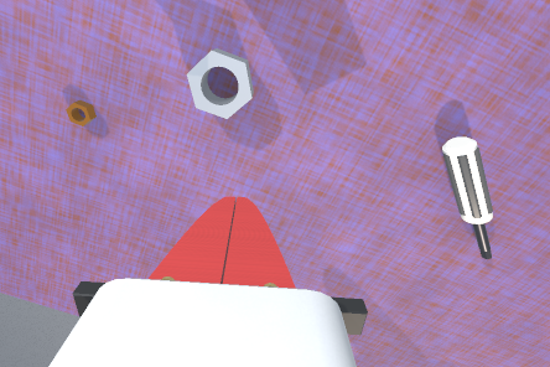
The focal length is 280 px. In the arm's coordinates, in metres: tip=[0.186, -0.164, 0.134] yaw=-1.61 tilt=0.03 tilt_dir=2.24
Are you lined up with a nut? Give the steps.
Nut: at (206, 93)
Going straight down, the gripper lands at: (246, 156)
Offset right in the picture ≈ -0.028 m
Offset up in the picture ≈ 0.051 m
Picture right, in the arm's axes = (cos(yaw), sin(yaw)) = (cos(-1.61), sin(-1.61)) = (-0.039, -0.999)
Picture up, in the arm's axes = (-sin(yaw), cos(yaw)) = (0.999, -0.039)
Move = offset right * picture right + offset up * picture up = -0.028 * (-0.039, -0.999) + 0.051 * (0.999, -0.039) = (0.052, 0.026) m
Goal = tip + move = (0.186, -0.164) + (0.052, 0.026) = (0.238, -0.138) m
Distance to move = sqrt(0.052^2 + 0.026^2) = 0.058 m
Lined up (within 0.02 m)? 0.058 >= 0.02, so no
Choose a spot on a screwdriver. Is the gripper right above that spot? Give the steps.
Screwdriver: at (470, 187)
Going straight down, the gripper lands at: (246, 156)
Offset right in the picture ≈ 0.161 m
Offset up in the picture ≈ -0.004 m
Picture right, in the arm's axes = (cos(yaw), sin(yaw)) = (cos(-1.61), sin(-1.61)) = (-0.039, -0.999)
Picture up, in the arm's axes = (-sin(yaw), cos(yaw)) = (0.999, -0.039)
Move = offset right * picture right + offset up * picture up = 0.161 * (-0.039, -0.999) + (-0.004) * (0.999, -0.039) = (-0.010, -0.161) m
Goal = tip + move = (0.186, -0.164) + (-0.010, -0.161) = (0.176, -0.325) m
Distance to move = sqrt((-0.010)^2 + (-0.161)^2) = 0.161 m
Lined up (within 0.02 m)? 0.161 >= 0.02, so no
